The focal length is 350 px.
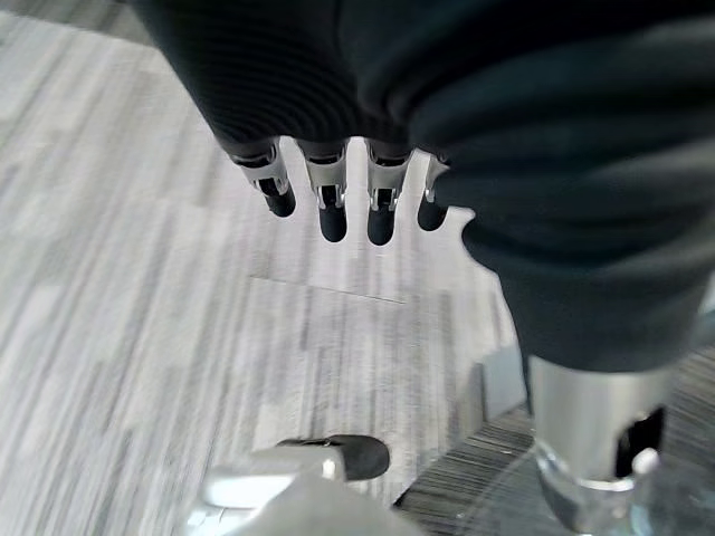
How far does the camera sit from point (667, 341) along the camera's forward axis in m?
0.062

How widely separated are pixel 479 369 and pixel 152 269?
0.578 meters

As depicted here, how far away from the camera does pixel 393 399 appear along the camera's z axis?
0.570 m

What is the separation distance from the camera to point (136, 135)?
2.134 feet

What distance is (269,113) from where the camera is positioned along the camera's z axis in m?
0.074

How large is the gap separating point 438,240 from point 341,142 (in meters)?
0.637

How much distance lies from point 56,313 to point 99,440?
0.195m

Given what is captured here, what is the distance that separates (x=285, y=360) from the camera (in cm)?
55.3

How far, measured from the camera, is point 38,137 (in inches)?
23.69

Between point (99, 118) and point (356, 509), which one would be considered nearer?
point (356, 509)

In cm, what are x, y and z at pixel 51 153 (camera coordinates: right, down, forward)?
(-53.6, -23.1, 59.7)

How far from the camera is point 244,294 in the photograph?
0.581 m

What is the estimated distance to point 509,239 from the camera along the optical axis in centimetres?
6.6

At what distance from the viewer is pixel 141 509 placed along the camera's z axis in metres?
0.441

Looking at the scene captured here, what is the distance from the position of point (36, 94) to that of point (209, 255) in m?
0.453

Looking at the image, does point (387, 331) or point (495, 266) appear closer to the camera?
point (495, 266)

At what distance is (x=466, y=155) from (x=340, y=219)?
5.30 inches

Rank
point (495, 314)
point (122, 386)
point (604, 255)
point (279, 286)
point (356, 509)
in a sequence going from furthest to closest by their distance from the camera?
point (495, 314)
point (279, 286)
point (122, 386)
point (356, 509)
point (604, 255)

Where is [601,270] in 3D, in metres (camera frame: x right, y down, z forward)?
(0.038, -0.003, 0.056)

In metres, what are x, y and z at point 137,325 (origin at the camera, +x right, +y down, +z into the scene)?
(-0.338, 0.056, 0.524)

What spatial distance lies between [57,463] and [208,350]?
0.716 ft

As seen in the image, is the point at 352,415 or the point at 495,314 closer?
the point at 352,415

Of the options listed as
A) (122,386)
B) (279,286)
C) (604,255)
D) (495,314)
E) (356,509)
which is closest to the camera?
(604,255)
